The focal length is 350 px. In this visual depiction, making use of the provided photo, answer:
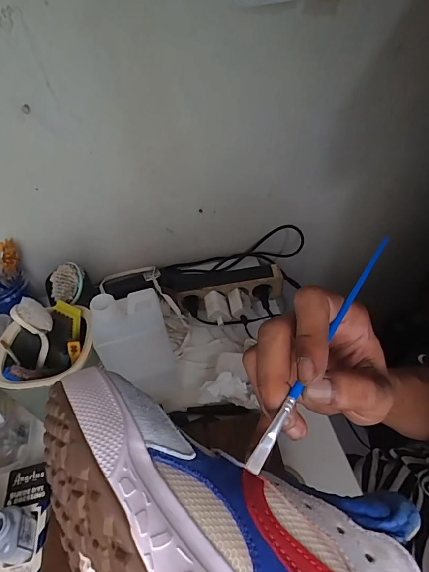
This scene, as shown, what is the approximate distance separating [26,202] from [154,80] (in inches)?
11.81

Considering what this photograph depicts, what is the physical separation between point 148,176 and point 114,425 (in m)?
0.524

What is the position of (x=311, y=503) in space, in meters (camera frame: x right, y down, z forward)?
(0.048, 0.107, 0.173)

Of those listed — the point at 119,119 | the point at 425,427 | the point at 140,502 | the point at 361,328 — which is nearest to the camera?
the point at 140,502

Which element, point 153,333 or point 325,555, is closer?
point 325,555

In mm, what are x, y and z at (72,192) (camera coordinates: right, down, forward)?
(-245, -161, 606)

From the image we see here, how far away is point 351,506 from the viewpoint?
186 mm

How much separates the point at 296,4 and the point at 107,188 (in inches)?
15.20

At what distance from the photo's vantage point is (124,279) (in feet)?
2.230

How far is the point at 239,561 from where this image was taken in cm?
13.4

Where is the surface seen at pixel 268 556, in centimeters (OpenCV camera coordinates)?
(2.2, 10.8, 14.0)

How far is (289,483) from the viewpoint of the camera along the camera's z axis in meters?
0.182

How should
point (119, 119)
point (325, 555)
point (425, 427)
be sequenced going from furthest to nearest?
point (119, 119)
point (425, 427)
point (325, 555)

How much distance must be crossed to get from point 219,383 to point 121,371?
0.469 feet

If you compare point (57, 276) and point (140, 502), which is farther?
point (57, 276)

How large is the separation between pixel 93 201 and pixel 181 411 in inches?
15.31

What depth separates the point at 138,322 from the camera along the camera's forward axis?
431 millimetres

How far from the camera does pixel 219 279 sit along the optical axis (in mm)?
661

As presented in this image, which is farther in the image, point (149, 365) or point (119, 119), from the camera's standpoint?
point (119, 119)

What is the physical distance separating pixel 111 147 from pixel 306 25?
0.341m

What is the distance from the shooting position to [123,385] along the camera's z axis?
177mm

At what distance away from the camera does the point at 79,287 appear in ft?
1.584

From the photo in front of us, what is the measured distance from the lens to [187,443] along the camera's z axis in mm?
165
